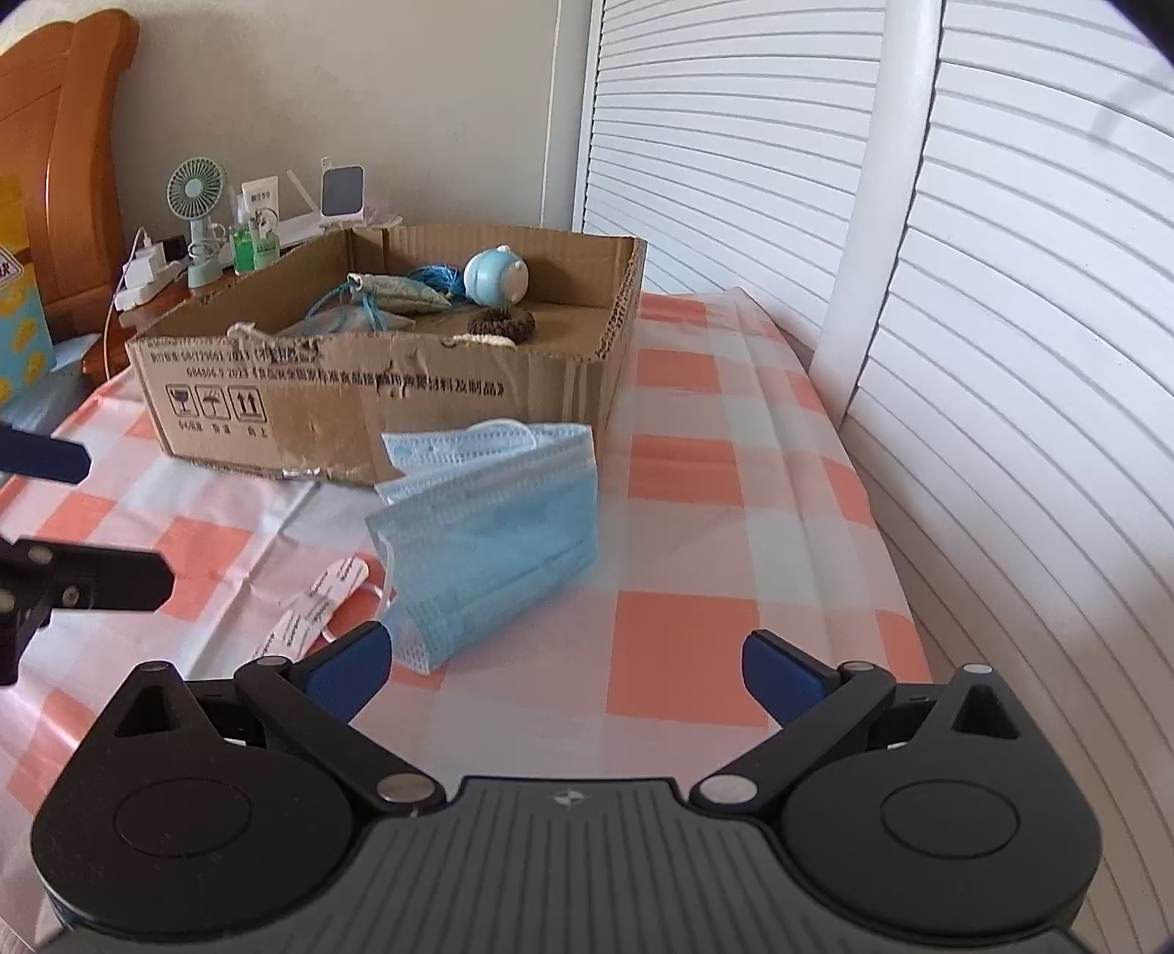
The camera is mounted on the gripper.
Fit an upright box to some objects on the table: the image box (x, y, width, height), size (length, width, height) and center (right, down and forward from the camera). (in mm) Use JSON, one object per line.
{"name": "blue face mask", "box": [367, 421, 231, 253], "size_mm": [81, 78, 52], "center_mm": [-34, 20, 191]}

